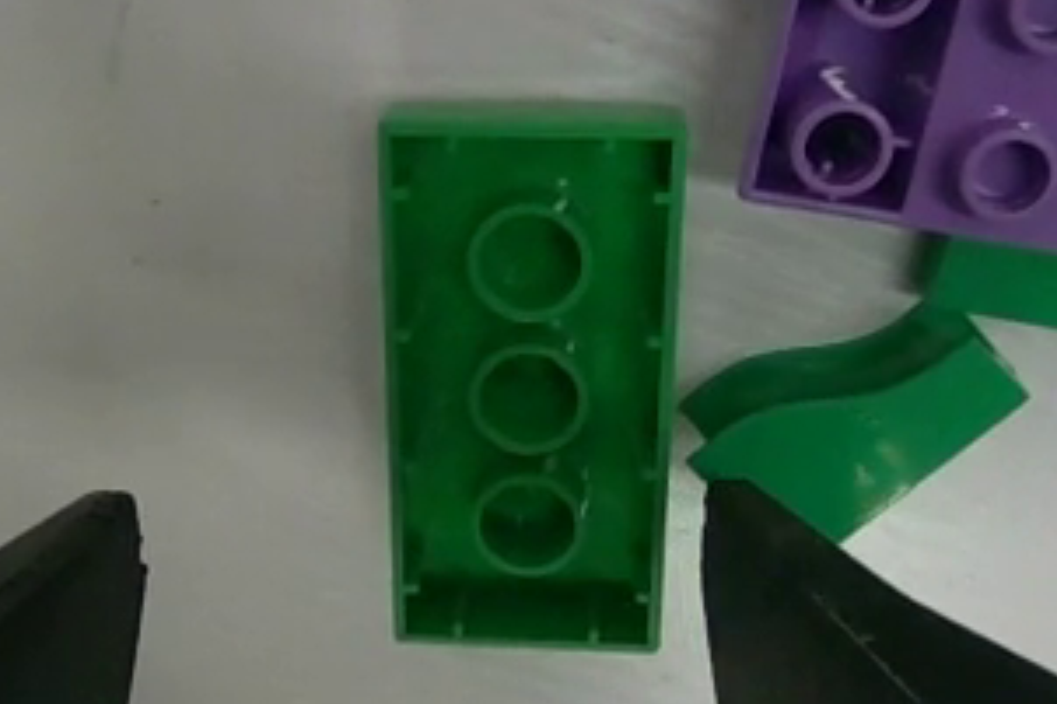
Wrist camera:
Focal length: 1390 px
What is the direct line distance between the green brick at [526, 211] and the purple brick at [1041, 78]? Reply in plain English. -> roughly 0.051 metres
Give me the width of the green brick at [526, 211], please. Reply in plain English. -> 0.032 metres, roughly.
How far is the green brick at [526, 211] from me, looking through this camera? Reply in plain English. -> I'd say 0.144 metres.
